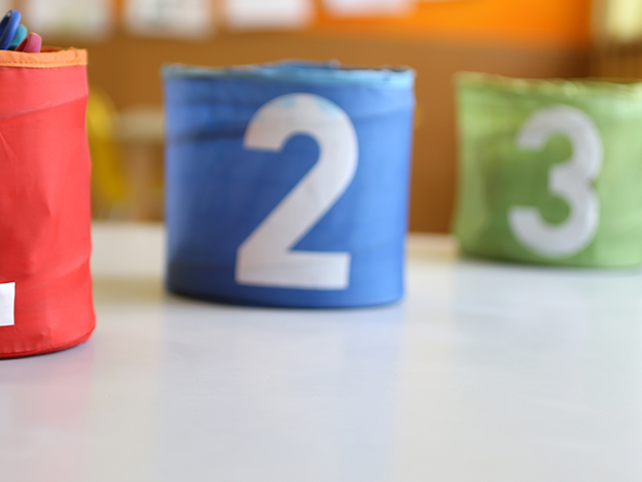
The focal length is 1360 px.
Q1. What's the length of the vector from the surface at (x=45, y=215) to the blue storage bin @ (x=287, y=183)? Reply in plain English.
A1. Just about 17.9 centimetres.

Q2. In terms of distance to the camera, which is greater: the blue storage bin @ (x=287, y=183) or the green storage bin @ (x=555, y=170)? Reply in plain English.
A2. That's the green storage bin.

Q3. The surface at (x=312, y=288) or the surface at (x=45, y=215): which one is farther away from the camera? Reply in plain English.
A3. It's the surface at (x=312, y=288).

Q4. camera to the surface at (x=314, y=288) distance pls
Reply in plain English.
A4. 81.3 centimetres from the camera.

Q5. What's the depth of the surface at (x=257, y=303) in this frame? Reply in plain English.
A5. 81.8 centimetres.

